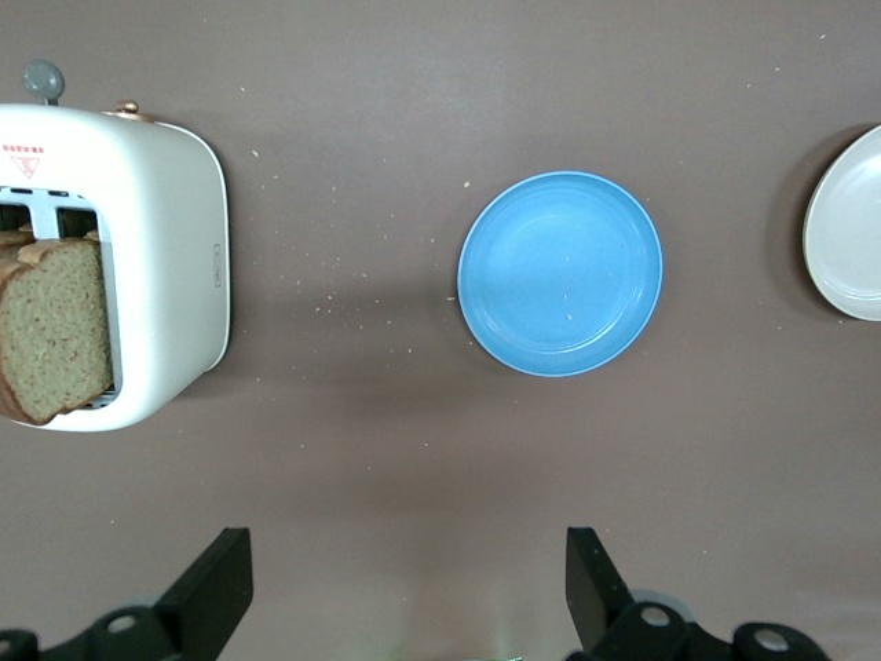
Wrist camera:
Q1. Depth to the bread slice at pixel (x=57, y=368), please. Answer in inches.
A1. 13.2

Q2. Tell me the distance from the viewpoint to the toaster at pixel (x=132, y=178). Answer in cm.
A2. 34.3

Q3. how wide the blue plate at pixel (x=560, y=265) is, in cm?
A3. 19.7

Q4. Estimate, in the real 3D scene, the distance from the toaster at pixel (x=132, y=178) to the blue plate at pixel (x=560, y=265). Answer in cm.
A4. 36.6

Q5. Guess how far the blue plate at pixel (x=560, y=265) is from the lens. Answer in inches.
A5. 20.6

